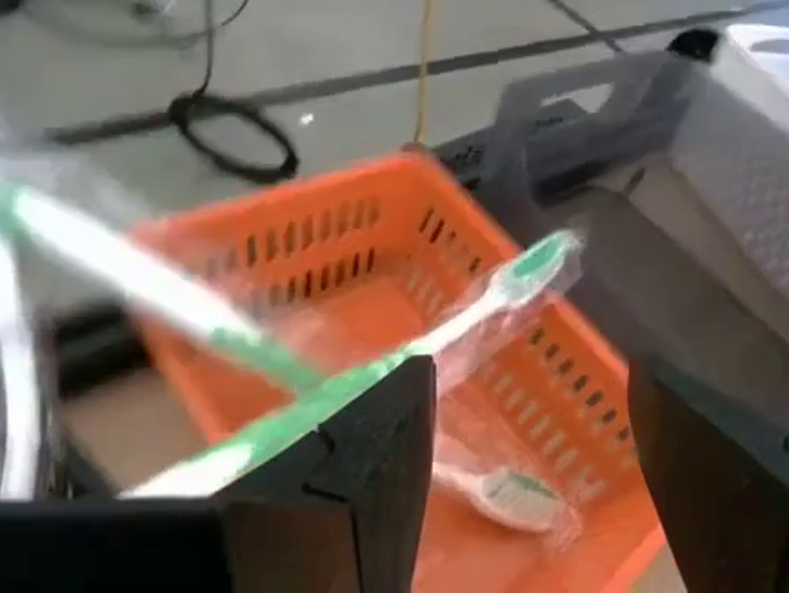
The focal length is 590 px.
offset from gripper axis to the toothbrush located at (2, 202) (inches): left by 4.5; up by 1.0
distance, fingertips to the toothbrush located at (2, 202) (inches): 4.8
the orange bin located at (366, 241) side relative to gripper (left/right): left
